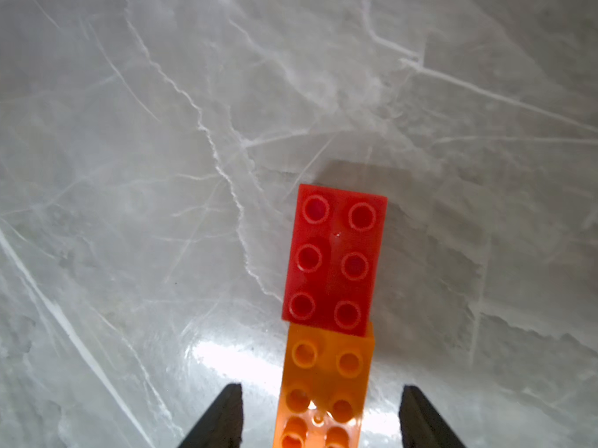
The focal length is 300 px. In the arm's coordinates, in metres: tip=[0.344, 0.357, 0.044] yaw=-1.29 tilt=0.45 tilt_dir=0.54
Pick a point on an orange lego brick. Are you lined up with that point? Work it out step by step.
Orange lego brick: pixel (328, 357)
Going straight down, the gripper lands at: (327, 381)
Gap right in the picture: about 0.000 m
Gap up in the picture: about 0.008 m
Picture right, in the arm's axes = (cos(yaw), sin(yaw)) = (cos(-1.29), sin(-1.29)) = (0.277, -0.961)
Picture up, in the arm's axes = (-sin(yaw), cos(yaw)) = (0.961, 0.277)
Move = gap right * picture right + gap up * picture up = 0.000 * (0.277, -0.961) + 0.008 * (0.961, 0.277) = (0.008, 0.002) m
Target = tip + move = (0.344, 0.357) + (0.008, 0.002) = (0.352, 0.359) m
Length of the move = sqrt(0.008^2 + 0.002^2) = 0.008 m
Lined up (within 0.02 m)? 0.008 < 0.02, so yes
